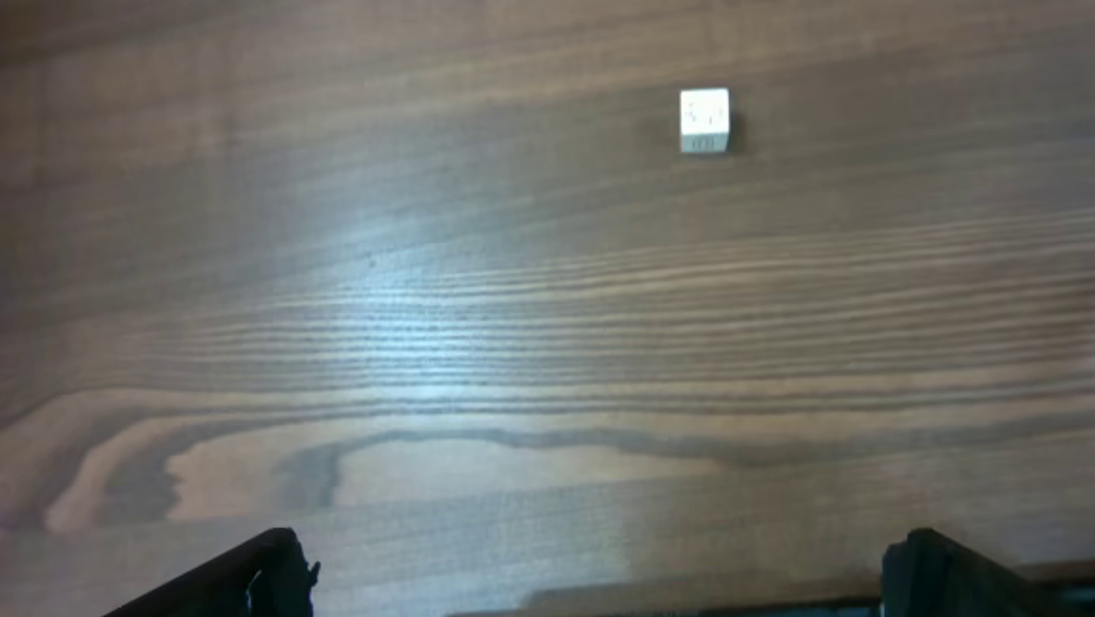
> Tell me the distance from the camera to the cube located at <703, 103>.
15.0 inches
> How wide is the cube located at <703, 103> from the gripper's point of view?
1.2 inches
